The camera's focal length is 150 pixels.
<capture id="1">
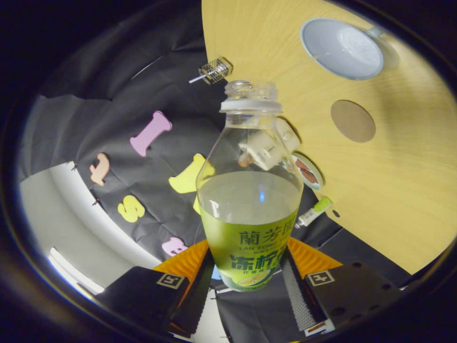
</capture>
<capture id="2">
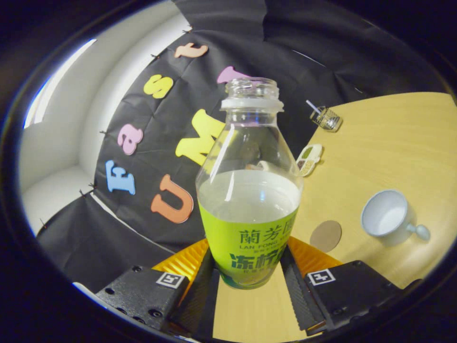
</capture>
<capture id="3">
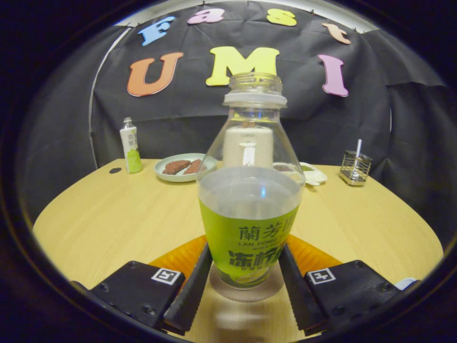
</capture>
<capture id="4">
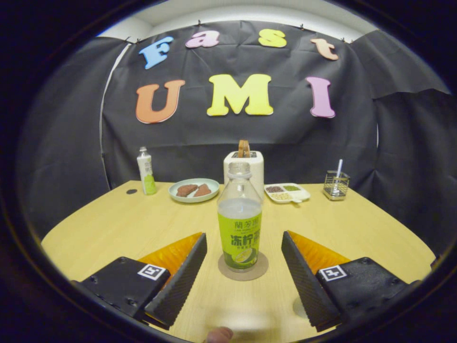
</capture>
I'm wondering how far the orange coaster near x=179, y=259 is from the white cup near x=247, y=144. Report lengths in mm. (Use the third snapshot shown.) 104 mm.
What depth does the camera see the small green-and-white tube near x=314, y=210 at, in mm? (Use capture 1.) 562 mm.
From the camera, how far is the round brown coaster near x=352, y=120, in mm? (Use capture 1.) 225 mm.
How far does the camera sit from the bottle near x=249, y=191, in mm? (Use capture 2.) 72 mm.
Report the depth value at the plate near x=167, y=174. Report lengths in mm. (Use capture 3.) 387 mm.
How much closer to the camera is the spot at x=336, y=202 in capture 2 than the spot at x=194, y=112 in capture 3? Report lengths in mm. 277 mm.
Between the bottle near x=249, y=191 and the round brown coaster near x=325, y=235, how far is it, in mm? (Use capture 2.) 358 mm.
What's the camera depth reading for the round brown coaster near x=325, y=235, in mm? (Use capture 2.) 289 mm.
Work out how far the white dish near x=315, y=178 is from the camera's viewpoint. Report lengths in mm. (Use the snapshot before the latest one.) 378 mm.
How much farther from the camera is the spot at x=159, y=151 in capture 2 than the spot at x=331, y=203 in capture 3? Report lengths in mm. 604 mm.
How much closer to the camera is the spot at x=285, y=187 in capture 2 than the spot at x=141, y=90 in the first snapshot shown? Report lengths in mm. 622 mm.
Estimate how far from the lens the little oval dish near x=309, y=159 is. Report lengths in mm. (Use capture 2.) 588 mm.
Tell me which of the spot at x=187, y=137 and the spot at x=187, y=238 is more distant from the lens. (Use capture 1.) The spot at x=187, y=238.
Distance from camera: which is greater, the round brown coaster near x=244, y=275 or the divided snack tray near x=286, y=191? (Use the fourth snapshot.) The divided snack tray.
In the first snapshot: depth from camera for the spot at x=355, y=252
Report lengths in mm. 541 mm.
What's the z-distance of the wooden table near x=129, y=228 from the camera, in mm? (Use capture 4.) 326 mm.
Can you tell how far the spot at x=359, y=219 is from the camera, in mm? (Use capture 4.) 300 mm.
